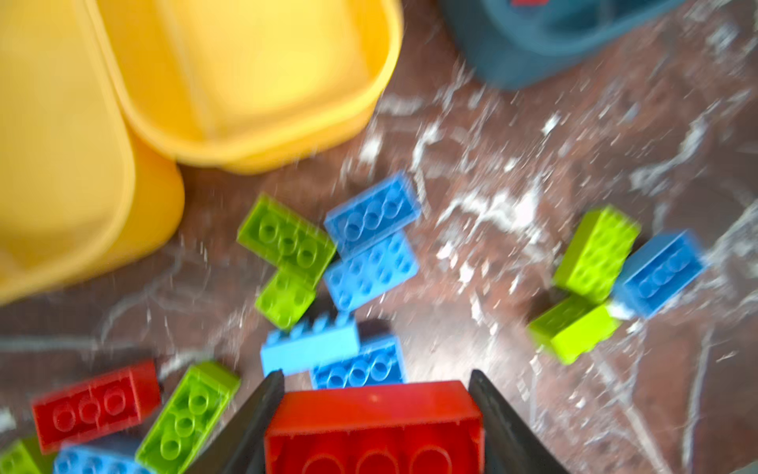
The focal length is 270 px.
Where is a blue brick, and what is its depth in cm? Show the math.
Position in the image: (385, 208)
Opposite edges: (332, 239), (413, 192)
Size in pixels = √((413 − 332)² + (239 − 192)²) = 94 px
Physical size ≈ 6.7 cm
Depth = focal length × physical size / size in pixels = 270 × 6.7 / 94 = 19.2 cm
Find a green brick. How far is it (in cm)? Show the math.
Position in the image: (274, 232)
Opposite edges: (248, 215), (326, 266)
Size in pixels = √((326 − 248)² + (266 − 215)²) = 93 px
Physical size ≈ 6.5 cm
Depth = focal length × physical size / size in pixels = 270 × 6.5 / 93 = 18.9 cm
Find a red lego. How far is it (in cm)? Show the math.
Position in the image: (411, 428)
Opposite edges: (268, 427), (483, 427)
Size in pixels = 483 − 268 = 215 px
Physical size ≈ 5.7 cm
Depth = focal length × physical size / size in pixels = 270 × 5.7 / 215 = 7.2 cm
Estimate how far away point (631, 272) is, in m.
0.206
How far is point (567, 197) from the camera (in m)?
0.228
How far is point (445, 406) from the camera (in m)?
0.076
